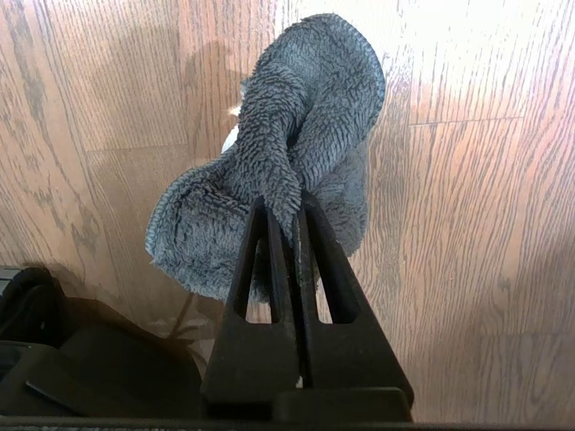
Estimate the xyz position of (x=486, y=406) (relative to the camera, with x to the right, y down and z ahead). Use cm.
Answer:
(30.5, 29.5, 61.6)

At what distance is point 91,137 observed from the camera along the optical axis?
423 mm

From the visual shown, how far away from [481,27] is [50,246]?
55.7 cm

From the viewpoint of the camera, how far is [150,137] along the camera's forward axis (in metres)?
0.426

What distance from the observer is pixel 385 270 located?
0.507 m

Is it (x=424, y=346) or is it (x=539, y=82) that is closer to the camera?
(x=539, y=82)

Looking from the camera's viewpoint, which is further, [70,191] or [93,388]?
[70,191]

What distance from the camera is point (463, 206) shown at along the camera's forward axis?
478 millimetres

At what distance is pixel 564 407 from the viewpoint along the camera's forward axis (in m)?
0.623

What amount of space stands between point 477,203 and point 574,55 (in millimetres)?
174

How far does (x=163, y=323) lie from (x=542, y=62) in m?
0.547

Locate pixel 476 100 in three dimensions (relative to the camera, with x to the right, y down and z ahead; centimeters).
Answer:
(20.0, -12.2, 42.8)

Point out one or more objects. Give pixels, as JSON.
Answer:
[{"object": "cloth", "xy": [283, 167]}]

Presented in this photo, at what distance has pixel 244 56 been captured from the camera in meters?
0.398

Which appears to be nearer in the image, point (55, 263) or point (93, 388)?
point (93, 388)

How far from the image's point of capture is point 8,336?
1.300 ft

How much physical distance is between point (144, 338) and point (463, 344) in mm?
454

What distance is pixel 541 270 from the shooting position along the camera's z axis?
52.3 centimetres
